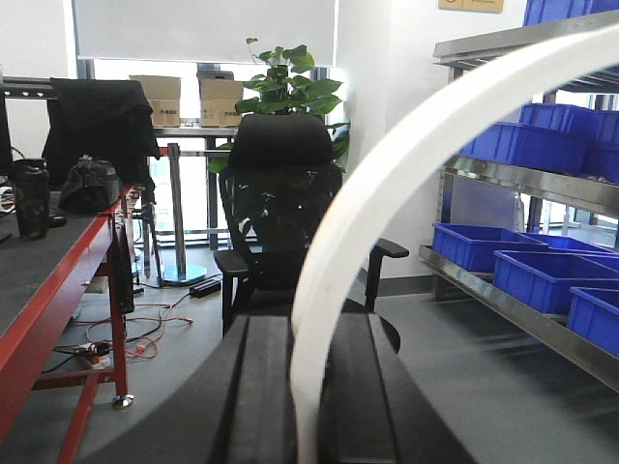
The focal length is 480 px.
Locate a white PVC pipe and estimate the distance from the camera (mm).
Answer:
[329,262], 81 mm

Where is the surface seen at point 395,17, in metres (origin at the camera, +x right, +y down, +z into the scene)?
(0.492, -0.960, 2.391)

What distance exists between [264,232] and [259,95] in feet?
5.543

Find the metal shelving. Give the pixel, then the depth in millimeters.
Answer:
[522, 188], 1877 millimeters

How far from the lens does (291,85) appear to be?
9.344 feet

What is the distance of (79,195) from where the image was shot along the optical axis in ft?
5.034

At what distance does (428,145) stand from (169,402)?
0.058 m

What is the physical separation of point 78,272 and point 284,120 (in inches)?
35.46

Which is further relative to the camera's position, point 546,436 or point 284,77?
point 284,77

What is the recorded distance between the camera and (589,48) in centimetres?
7.6

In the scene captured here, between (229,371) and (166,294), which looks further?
(166,294)

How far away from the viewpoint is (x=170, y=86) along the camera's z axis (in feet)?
8.801

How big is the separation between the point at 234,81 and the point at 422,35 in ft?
3.497

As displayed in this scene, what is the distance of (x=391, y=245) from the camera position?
164.0cm

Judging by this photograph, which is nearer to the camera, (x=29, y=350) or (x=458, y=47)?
(x=29, y=350)

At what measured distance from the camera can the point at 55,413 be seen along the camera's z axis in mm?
1747

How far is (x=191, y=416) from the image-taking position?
2.82 inches

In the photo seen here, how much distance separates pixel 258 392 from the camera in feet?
0.264

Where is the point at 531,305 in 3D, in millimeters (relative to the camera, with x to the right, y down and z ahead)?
(898, 364, 1838)
